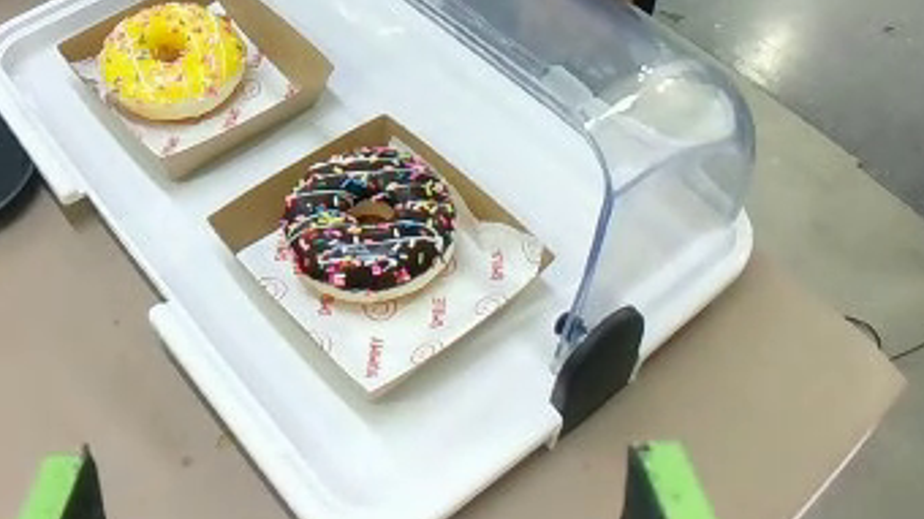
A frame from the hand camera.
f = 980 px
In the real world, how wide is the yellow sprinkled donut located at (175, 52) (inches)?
3.7 inches

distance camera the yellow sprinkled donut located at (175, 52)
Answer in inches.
25.0 inches

